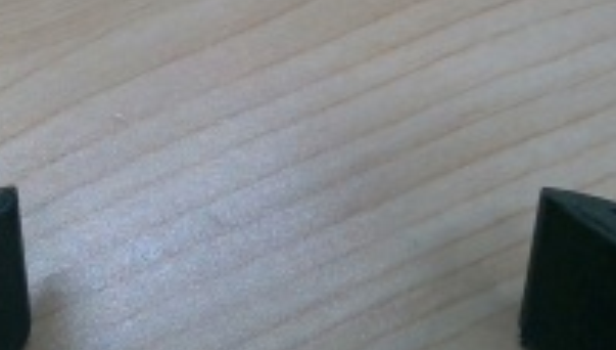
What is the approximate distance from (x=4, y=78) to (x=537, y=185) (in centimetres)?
9.8

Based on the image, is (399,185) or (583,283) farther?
(399,185)

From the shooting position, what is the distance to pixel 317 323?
103mm

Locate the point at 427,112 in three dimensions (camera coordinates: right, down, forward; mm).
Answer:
(21, -11, 127)

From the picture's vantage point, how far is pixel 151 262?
105 millimetres

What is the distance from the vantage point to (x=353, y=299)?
0.348 ft

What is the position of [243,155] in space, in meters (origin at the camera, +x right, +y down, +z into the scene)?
(-0.012, -0.003, 0.117)

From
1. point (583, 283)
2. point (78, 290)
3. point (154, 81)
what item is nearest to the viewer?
point (583, 283)

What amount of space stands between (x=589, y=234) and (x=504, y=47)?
0.065 m

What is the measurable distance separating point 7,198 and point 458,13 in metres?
0.098

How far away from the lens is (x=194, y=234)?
108 millimetres

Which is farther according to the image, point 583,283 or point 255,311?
point 255,311

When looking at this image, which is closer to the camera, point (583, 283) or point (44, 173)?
point (583, 283)

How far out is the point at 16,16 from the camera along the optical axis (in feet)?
0.415

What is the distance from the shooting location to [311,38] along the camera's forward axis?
13.2cm

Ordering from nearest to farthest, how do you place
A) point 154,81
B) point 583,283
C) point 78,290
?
point 583,283 < point 78,290 < point 154,81

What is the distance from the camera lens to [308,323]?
10.3 cm

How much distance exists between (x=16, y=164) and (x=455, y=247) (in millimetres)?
76

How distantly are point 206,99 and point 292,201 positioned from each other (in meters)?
0.026

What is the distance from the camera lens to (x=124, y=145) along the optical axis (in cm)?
11.5

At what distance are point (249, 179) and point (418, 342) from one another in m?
0.038

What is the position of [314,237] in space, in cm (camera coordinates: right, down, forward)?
(0.1, 1.0, 11.1)

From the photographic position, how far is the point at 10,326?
0.262 ft
